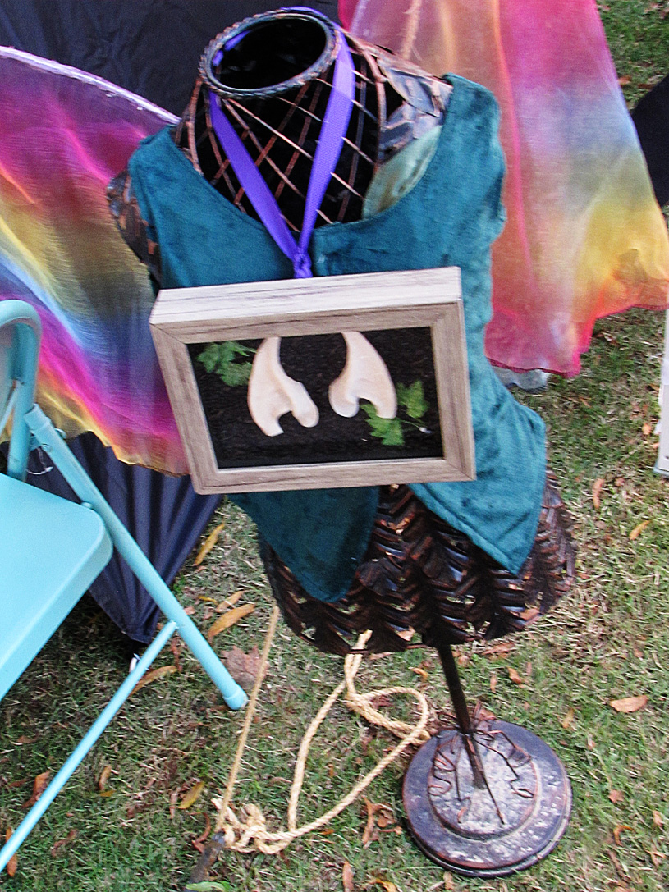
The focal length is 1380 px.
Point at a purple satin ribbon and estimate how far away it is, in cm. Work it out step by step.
Pixel: (318, 167)
Edge pixels: (271, 235), (341, 32)
Apparent size = √((341 - 271)² + (235 - 32)²) = 215 px
Physical size ≈ 18.6 cm
Distance = focal length · physical size / apparent size = 1380 · 18.6 / 215 = 119.4 cm
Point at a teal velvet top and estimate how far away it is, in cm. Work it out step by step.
Pixel: (374, 247)
Edge pixels: (167, 133), (514, 572)
Apparent size = √((514 - 167)² + (572 - 133)²) = 560 px
Physical size ≈ 50.0 cm
Distance = focal length · physical size / apparent size = 1380 · 50.0 / 560 = 123.2 cm
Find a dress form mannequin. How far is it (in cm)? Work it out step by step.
Pixel: (404, 529)
Edge pixels: (260, 17), (510, 866)
Apparent size = √((510 - 260)² + (866 - 17)²) = 885 px
Physical size ≈ 87.7 cm
Distance = focal length · physical size / apparent size = 1380 · 87.7 / 885 = 136.8 cm
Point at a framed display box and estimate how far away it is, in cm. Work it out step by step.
Pixel: (318, 381)
Edge pixels: (166, 379), (469, 385)
Apparent size = √((469 - 166)² + (385 - 379)²) = 303 px
Physical size ≈ 25.5 cm
Distance = focal length · physical size / apparent size = 1380 · 25.5 / 303 = 116.1 cm
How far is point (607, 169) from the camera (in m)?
1.944
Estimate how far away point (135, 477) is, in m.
2.299
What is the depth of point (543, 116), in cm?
189.6
